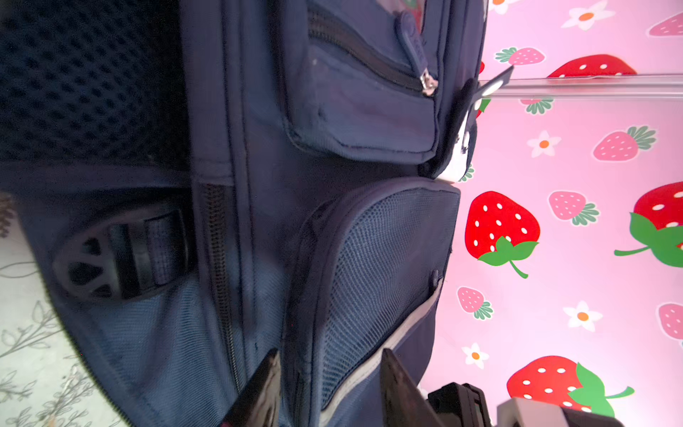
Operator: If the end effector should aim straight at the bag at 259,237, what in-plane move is needed? Answer in centimetres. Reply in plain English.
Robot: About 2.9 cm to the left and 3.8 cm up.
Operator: gripper-frame offset to the pocket at 361,113? Answer in centimetres. Reply in plain English.
Robot: 1.4 cm to the right, 8.2 cm up and 4.5 cm forward, gripper frame.
Operator: Camera-to-bag range? Answer in centimetres. Reply in plain English.
Robot: It's roughly 9.9 cm from the lens.
